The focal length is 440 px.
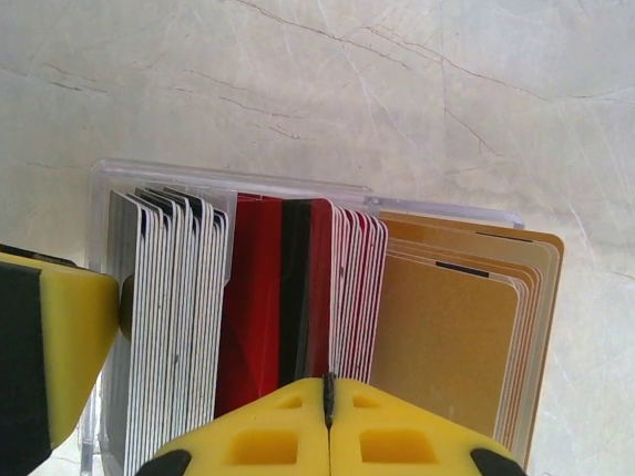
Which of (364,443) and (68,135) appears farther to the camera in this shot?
(68,135)

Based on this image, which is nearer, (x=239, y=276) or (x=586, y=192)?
(x=239, y=276)

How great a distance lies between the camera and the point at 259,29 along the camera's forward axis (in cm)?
14.6

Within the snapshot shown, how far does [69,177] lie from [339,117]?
0.094 metres

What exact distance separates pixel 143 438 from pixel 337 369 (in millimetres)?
49

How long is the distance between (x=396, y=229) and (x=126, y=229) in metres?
0.066

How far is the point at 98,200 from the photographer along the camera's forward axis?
0.148m

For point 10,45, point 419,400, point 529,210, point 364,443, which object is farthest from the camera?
point 529,210

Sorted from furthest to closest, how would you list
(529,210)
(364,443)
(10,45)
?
(529,210), (10,45), (364,443)

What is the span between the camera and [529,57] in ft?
0.518

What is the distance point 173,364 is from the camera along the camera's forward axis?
10.0 centimetres

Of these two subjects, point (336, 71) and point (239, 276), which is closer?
point (239, 276)

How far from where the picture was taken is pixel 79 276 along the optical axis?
0.088 metres

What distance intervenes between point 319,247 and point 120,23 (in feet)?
0.352

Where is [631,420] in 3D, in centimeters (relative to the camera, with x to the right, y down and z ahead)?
(13.5, 7.9, 18.4)

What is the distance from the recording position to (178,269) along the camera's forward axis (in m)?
0.098

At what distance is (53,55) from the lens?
0.460 feet

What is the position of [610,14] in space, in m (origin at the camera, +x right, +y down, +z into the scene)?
(0.109, -0.083, 0.159)

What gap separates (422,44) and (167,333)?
0.417ft

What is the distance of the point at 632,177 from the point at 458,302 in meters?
0.124

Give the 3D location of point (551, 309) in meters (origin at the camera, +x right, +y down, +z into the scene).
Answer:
(0.049, 0.015, 0.090)

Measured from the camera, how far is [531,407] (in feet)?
0.307

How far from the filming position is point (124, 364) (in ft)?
0.336
